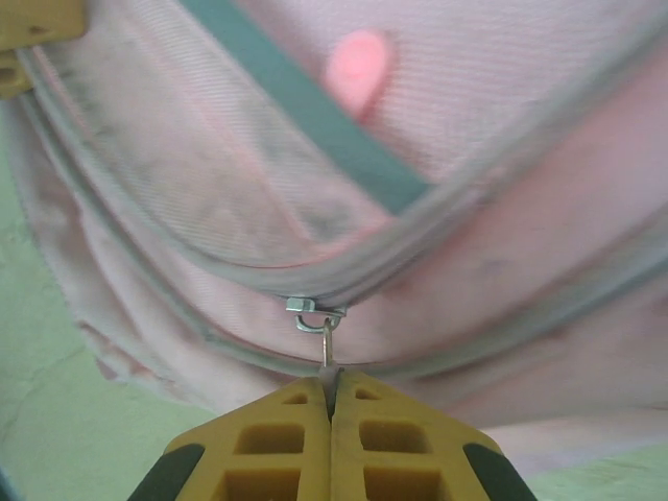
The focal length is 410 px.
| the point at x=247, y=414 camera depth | 7.3 centimeters. |
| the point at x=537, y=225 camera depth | 11.2 centimeters. |
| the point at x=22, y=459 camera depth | 27.5 centimeters. |
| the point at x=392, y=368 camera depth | 12.8 centimeters. |
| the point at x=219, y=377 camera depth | 14.6 centimeters. |
